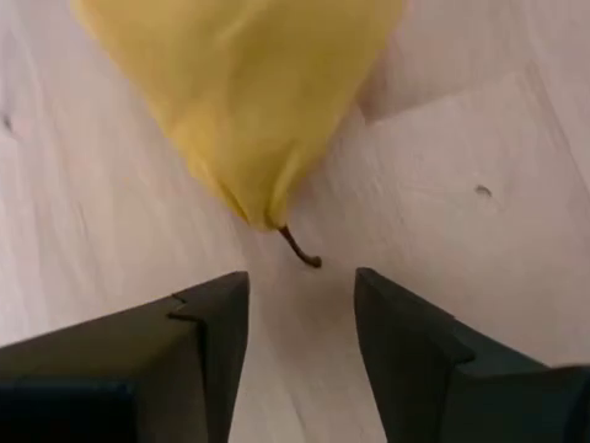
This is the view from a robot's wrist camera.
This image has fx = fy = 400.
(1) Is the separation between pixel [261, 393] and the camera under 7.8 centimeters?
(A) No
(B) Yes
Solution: (A) No
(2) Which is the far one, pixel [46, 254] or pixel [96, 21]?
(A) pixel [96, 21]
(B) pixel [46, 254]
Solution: (B) pixel [46, 254]
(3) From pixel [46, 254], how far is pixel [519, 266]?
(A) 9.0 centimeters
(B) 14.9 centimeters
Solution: (B) 14.9 centimeters
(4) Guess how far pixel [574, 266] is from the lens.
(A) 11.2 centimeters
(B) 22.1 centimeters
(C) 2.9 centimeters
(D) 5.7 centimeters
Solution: (A) 11.2 centimeters
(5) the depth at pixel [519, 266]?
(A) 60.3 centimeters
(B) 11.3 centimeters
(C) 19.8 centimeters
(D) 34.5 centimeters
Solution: (B) 11.3 centimeters
